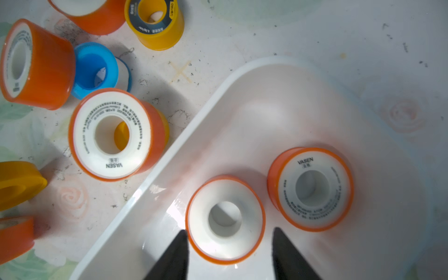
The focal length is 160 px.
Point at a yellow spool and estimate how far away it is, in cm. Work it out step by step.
Position in the image: (159, 34)
Edge pixels: (128, 25), (183, 25)
Apparent size = 183 - 128 = 55 px
True size ≈ 5.5 cm
Distance = focal length × true size / apparent size = 160 × 5.5 / 55 = 16.0 cm
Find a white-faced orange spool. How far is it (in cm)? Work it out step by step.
Position in the image: (109, 107)
Edge pixels: (95, 178), (135, 97)
Apparent size = √((135 - 95)² + (178 - 97)²) = 90 px
True size ≈ 7.2 cm
Distance = focal length × true size / apparent size = 160 × 7.2 / 90 = 12.8 cm
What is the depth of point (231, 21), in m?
0.177
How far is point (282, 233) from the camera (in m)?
0.085
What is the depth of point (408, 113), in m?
0.169
